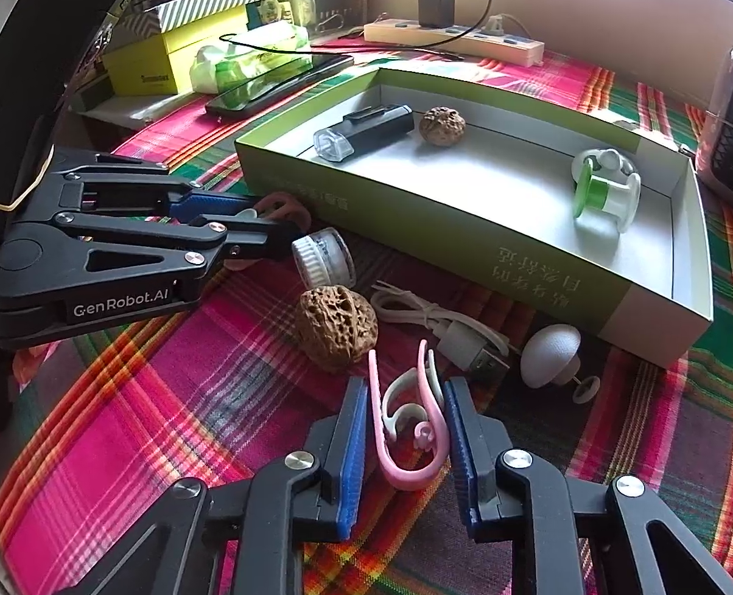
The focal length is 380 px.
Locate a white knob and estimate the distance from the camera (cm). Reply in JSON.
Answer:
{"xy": [552, 355], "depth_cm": 10.8}

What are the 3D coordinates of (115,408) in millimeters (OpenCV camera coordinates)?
(-112, 48, 133)

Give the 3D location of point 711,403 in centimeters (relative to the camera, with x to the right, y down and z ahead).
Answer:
(14.5, 4.6, 10.4)

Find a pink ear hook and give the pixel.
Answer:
(406, 471)

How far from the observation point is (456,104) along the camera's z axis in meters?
0.241

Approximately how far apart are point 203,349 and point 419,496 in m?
0.104

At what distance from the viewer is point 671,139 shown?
24.8 centimetres

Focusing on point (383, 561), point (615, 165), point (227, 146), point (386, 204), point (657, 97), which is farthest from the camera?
point (657, 97)

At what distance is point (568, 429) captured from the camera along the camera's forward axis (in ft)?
0.368

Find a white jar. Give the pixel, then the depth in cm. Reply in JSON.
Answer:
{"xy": [324, 255], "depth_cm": 14.2}

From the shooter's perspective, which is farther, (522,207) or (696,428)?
(522,207)

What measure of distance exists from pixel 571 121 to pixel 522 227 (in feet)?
0.320

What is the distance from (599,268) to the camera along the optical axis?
108 millimetres

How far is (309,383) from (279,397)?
1.3 centimetres

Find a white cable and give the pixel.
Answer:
(442, 325)

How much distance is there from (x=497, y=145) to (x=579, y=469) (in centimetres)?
20.4

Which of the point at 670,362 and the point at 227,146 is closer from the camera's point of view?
the point at 670,362

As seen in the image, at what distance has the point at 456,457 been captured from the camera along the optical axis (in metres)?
0.085

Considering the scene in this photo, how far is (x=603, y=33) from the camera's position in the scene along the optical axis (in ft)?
1.201

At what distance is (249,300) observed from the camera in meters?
0.164

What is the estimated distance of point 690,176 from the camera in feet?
0.497
